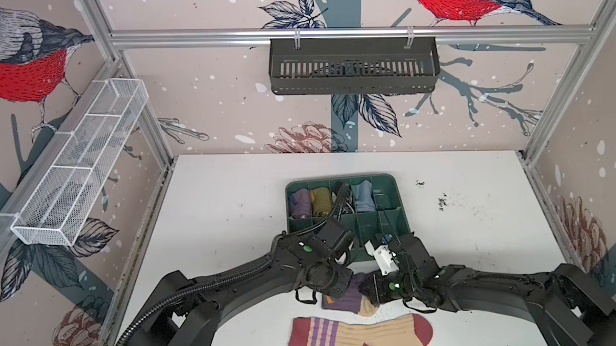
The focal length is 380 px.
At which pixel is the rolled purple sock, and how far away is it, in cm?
(303, 201), 102.3 cm
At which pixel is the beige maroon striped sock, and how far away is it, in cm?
(364, 345), 84.1 cm
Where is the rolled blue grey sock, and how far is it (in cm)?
(365, 202), 102.1 cm
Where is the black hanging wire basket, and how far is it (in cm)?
(340, 69), 107.4 cm
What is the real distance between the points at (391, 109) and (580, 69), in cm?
49.7
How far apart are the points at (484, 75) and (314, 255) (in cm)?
75.1
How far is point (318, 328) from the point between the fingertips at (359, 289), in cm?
13.0
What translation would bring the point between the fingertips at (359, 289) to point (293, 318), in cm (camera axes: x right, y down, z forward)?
-15.5, 6.3, -2.0
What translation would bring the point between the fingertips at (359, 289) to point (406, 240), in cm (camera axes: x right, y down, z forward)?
7.7, -13.8, -16.8
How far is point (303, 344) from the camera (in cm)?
84.5
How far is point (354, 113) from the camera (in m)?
1.158
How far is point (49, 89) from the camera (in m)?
0.779
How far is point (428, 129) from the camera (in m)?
1.201
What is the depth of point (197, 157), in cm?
125.2
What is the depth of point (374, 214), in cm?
101.1
